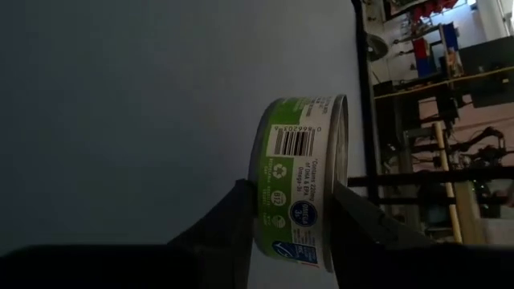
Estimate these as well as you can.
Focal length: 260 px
What are the coordinates, in m, of the flat underside in a camera-centered frame with axes x right, y down, z forward? Answer: [-0.001, 0.011, 0.102]
